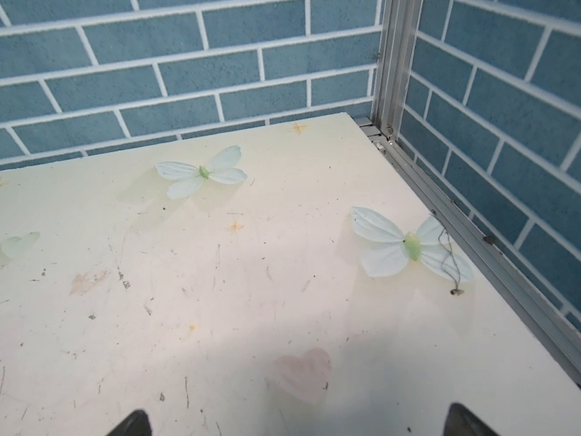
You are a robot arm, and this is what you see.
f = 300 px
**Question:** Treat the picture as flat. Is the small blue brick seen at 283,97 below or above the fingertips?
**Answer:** Above

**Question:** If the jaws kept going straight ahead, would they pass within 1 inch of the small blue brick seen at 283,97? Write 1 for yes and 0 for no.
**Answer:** 0

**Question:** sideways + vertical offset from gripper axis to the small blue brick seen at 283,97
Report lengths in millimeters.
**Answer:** Left 7 millimeters, up 81 millimeters

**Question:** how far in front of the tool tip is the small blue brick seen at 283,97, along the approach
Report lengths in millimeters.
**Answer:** About 401 millimeters

